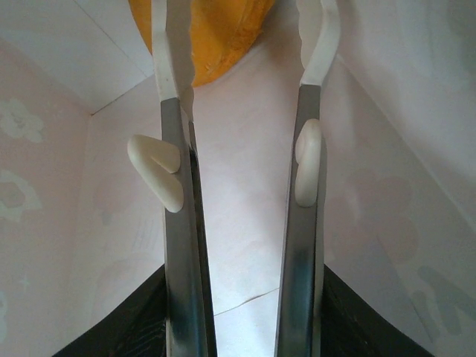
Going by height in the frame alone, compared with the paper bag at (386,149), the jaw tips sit lower.
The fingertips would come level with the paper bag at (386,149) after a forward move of 4.2 inches.
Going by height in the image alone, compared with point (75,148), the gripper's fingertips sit lower.
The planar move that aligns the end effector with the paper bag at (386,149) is 3.7 inches right and 0.1 inches up.
